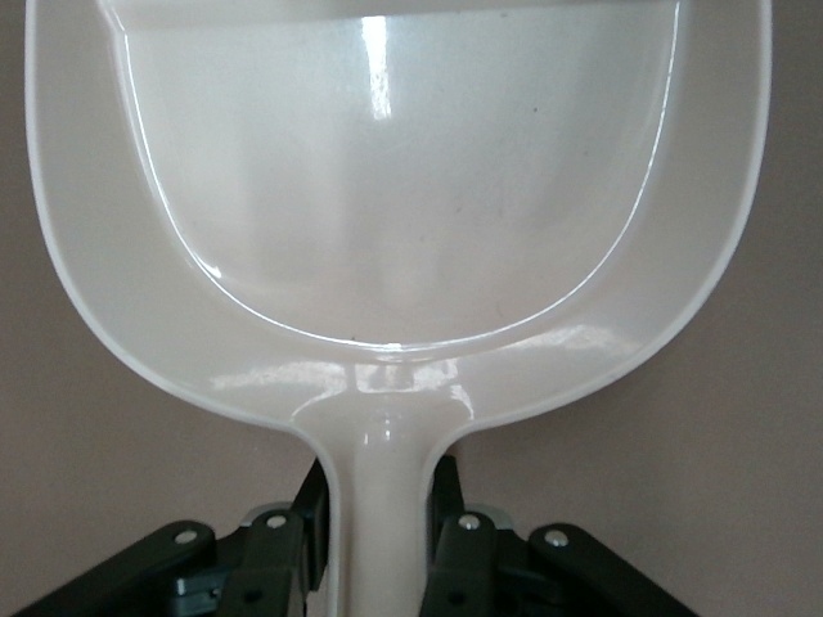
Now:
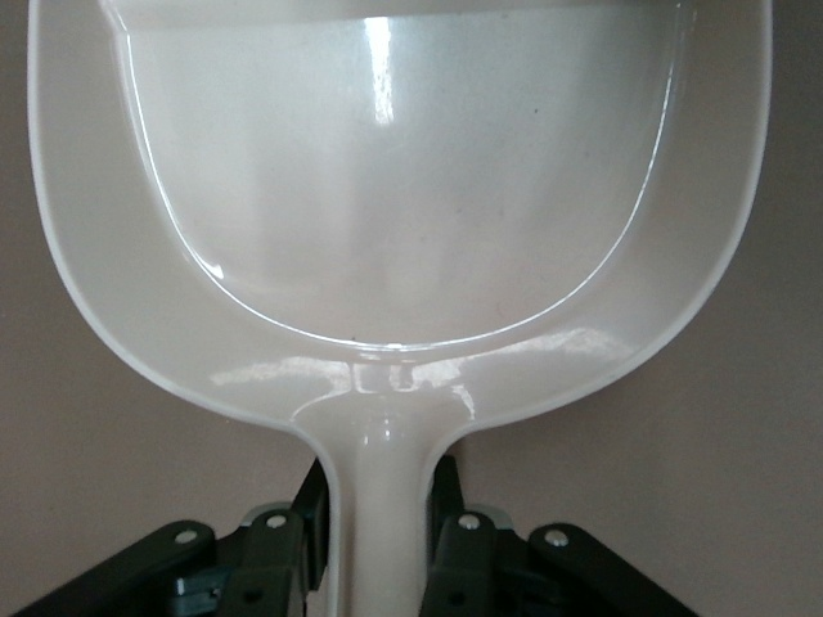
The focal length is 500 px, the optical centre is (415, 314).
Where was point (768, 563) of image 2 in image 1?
[774, 515]
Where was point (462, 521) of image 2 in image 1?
on the gripper
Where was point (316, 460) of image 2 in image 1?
on the gripper
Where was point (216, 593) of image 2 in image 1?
on the gripper
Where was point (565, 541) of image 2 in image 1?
on the gripper
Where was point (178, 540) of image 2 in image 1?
on the gripper
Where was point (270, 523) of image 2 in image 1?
on the gripper
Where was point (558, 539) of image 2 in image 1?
on the gripper
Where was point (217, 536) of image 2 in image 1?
on the gripper
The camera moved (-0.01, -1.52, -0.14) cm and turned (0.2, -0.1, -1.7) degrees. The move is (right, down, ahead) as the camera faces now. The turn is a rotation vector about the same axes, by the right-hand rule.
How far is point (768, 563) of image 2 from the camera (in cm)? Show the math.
In image 1: (774, 515)
Lens distortion: small
Without the rotation = (774, 515) rotated by (-0.2, 0.1, 1.7) degrees = (770, 528)
Disparity in y = 528 - 563 = -35 px
Pixels from centre = 528 - 314 = 214 px
Depth = (focal length * move down - pixels from centre * move ahead) / disparity = (500 * (-1.52) - 214 * (-0.14)) / (-35) = (-760 - (-29.96)) / (-35) = -730.04 / (-35) = 20.9 cm
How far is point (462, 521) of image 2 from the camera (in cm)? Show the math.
In image 1: it moves with the camera, so can't triangulate
Estimated depth ≈ 11.8 cm
